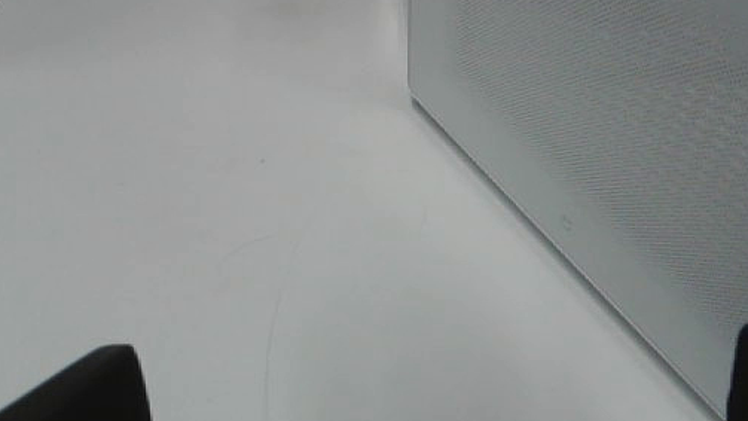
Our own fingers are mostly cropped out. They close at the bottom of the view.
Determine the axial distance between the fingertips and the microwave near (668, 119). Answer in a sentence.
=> I'd say 220 millimeters.
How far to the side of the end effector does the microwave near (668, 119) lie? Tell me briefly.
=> 104 millimeters right to line up with the microwave near (668, 119).
